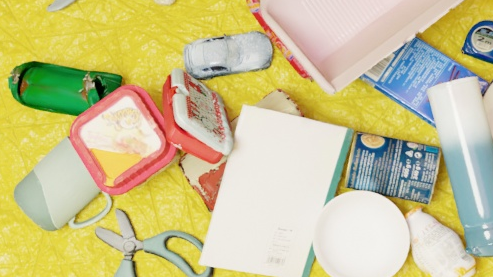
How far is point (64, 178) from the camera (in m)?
1.167
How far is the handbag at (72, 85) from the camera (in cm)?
120.7
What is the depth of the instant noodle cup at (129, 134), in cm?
117.8
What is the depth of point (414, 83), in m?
1.186
